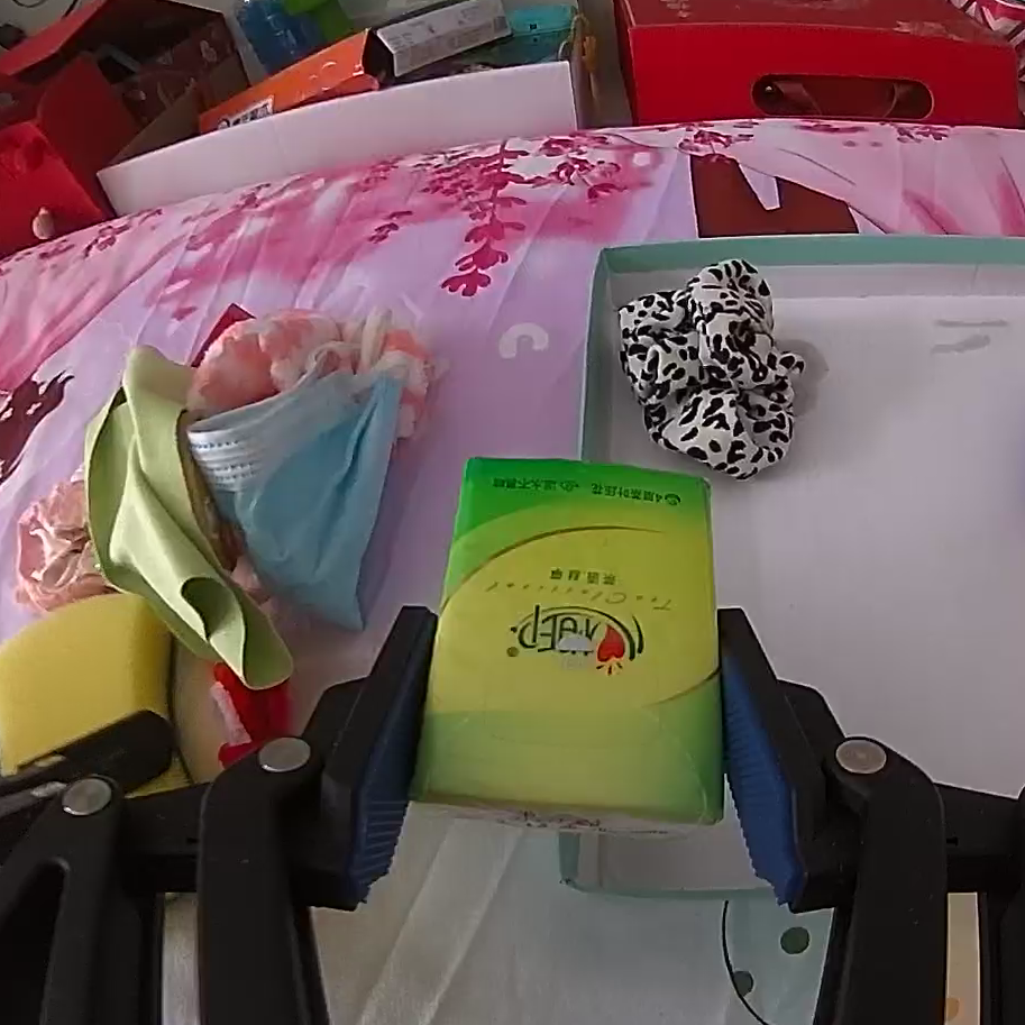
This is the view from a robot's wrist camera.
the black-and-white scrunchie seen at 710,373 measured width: 0.049 metres
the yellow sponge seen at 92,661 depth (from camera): 0.167 metres
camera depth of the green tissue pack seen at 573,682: 0.099 metres
